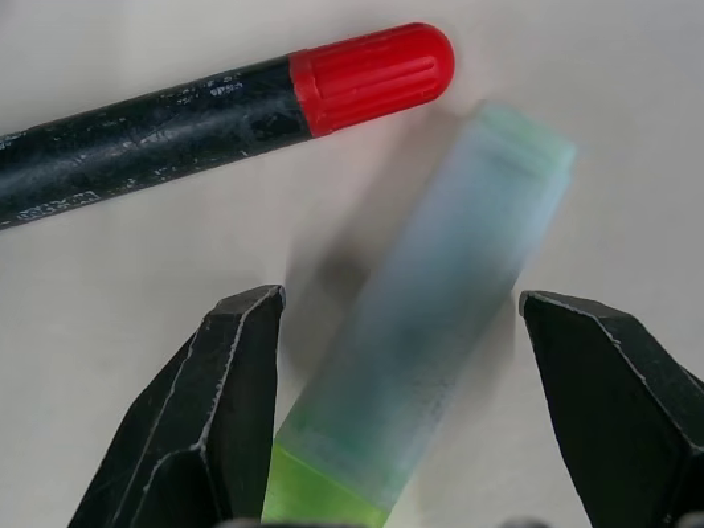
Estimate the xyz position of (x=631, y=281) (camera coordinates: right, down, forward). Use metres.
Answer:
(0.063, 0.004, 0.115)

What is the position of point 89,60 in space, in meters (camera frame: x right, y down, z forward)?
(-0.063, -0.049, 0.124)

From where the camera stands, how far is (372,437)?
91 millimetres

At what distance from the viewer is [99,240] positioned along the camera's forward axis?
0.121m

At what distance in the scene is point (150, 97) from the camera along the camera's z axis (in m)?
0.111

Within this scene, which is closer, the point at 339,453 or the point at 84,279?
the point at 339,453

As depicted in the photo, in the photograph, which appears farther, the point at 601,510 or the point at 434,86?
the point at 434,86

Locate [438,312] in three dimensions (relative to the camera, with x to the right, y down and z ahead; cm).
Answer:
(1.7, 0.9, 10.0)

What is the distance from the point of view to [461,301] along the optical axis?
0.332 feet

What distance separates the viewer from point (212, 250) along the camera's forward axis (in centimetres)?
12.0

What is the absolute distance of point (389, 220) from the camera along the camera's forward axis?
11.9cm

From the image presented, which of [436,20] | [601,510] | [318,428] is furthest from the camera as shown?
[436,20]

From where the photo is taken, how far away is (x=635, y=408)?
0.066m

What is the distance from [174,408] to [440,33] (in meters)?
0.092

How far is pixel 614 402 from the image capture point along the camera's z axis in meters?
0.071

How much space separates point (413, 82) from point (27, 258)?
96mm

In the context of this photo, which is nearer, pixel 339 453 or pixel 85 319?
pixel 339 453

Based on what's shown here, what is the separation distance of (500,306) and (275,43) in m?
0.080

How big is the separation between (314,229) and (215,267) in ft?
0.079

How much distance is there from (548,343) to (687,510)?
0.112 ft

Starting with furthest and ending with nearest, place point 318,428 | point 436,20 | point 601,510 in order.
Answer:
point 436,20
point 318,428
point 601,510

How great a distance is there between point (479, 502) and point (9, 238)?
119mm

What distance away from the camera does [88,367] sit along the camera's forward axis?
118 millimetres
